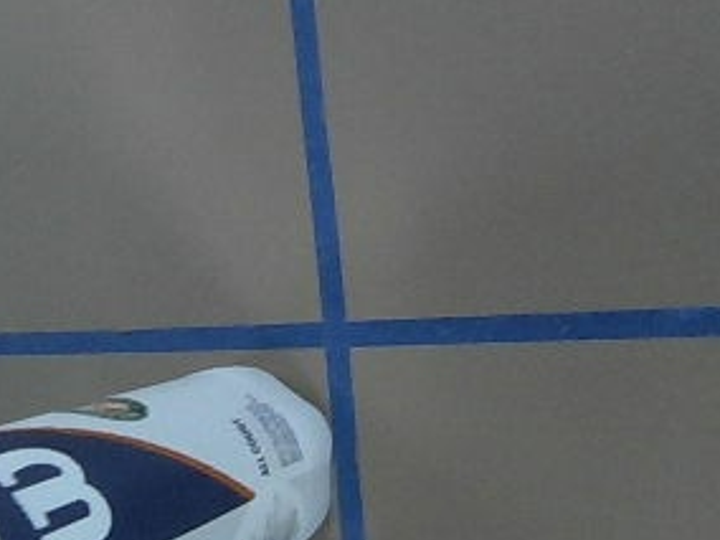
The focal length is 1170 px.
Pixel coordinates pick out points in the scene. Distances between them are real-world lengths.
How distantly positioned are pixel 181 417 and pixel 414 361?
0.352ft

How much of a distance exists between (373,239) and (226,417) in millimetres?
98

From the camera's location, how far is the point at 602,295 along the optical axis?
1.374ft

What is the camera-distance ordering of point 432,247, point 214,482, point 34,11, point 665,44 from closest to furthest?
point 214,482 → point 665,44 → point 432,247 → point 34,11

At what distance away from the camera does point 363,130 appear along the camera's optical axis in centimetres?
44.5

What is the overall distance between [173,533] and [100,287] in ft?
0.61

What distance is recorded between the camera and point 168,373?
47.9cm

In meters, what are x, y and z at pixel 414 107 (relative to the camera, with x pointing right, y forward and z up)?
(0.020, 0.438, 0.060)

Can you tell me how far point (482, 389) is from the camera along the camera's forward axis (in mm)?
435

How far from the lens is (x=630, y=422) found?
418 mm

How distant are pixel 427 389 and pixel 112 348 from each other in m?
0.14

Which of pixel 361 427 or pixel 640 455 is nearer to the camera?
pixel 640 455

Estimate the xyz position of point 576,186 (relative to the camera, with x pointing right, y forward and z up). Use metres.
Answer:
(0.075, 0.420, 0.030)

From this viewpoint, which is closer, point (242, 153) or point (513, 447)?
point (513, 447)

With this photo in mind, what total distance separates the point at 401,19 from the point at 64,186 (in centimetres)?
16.3

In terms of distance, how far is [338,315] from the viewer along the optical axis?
1.484ft

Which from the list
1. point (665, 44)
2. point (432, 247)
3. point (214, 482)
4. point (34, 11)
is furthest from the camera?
point (34, 11)

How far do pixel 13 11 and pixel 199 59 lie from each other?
0.316 feet

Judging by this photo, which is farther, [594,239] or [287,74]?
[287,74]

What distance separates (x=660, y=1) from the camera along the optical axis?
407 mm

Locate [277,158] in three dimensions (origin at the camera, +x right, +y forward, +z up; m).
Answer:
(-0.032, 0.458, 0.044)

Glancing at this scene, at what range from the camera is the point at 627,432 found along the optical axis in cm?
41.8

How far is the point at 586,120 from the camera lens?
1.369ft
